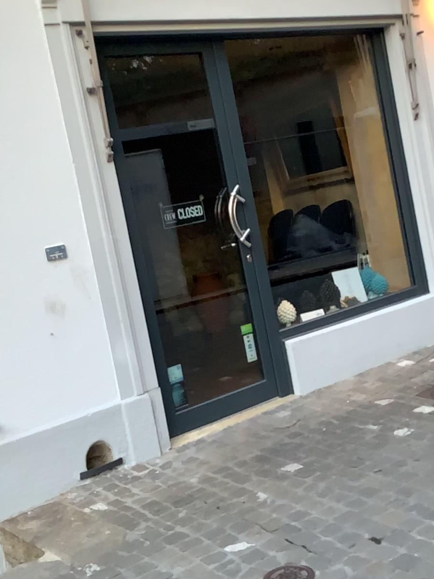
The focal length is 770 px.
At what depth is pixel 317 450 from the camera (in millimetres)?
3952

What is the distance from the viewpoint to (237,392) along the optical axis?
4.97 meters

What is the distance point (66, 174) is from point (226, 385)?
1.72 m

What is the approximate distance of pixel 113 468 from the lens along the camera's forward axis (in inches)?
167

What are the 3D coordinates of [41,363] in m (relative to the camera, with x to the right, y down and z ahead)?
(-0.92, 0.39, 4.13)

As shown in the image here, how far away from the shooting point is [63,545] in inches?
137

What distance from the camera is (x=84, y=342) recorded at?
4273mm

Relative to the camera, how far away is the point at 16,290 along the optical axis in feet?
13.3

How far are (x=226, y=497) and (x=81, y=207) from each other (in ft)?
5.71

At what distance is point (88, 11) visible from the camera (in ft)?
13.8

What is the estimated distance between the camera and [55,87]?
4.18 metres

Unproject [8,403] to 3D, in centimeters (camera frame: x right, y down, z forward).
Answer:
(-106, 58, 404)

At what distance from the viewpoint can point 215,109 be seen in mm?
4858

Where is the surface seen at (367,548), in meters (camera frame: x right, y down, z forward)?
(0.56, 0.95, 2.87)

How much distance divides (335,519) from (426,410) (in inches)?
50.4
